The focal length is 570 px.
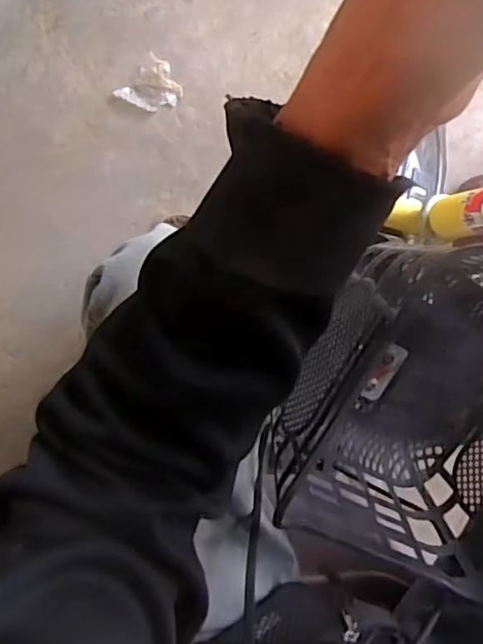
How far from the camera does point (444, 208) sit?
451 mm

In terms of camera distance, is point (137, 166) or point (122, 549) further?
point (137, 166)

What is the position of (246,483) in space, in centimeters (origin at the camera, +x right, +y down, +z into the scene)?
(0.3, 10.4, 38.1)

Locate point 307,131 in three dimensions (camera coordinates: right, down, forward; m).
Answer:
(0.022, -0.063, 0.186)

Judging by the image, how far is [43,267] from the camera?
2.740 feet

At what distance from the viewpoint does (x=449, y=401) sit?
46.9 centimetres

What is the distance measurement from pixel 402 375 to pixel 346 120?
0.31 m

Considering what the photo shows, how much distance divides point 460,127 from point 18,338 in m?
0.73

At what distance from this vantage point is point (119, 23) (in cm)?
78.0

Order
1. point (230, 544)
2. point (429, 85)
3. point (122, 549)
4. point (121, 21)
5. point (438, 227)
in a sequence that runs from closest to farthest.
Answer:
point (429, 85), point (122, 549), point (230, 544), point (438, 227), point (121, 21)

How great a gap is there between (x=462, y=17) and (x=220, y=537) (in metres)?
0.33

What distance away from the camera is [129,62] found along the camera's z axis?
0.79m

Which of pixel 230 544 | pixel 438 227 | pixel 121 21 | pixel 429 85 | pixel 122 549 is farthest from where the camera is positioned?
pixel 121 21

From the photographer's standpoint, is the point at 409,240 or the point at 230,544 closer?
the point at 230,544

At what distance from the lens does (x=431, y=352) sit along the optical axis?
1.497 ft

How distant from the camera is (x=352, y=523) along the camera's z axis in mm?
392

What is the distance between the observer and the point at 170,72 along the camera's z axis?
2.577ft

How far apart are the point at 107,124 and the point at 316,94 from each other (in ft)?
2.24

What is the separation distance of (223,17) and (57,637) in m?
0.82

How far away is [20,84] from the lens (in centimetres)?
76.8

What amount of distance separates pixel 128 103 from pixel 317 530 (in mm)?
651

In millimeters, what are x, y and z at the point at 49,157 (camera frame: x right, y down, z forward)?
(-276, -236, 787)

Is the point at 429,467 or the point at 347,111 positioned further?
the point at 429,467
